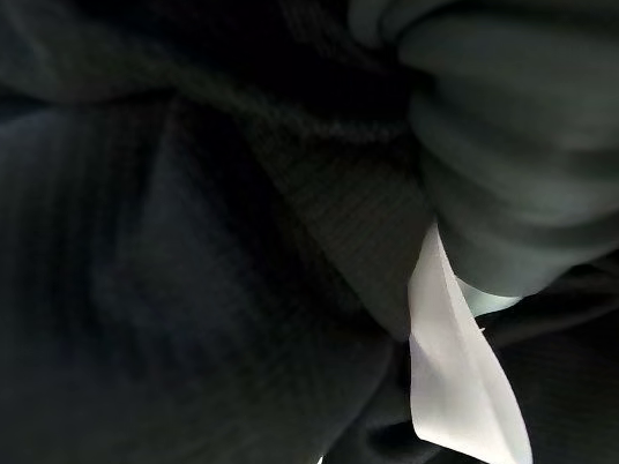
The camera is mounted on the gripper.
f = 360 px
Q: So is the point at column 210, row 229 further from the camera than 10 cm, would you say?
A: no
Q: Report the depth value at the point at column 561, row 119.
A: 6.5 cm
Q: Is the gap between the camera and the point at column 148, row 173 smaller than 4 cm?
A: no
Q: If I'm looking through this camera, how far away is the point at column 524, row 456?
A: 7.0 cm
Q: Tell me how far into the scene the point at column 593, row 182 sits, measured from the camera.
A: 6.7 cm
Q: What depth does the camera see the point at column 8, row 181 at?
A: 7.0 cm
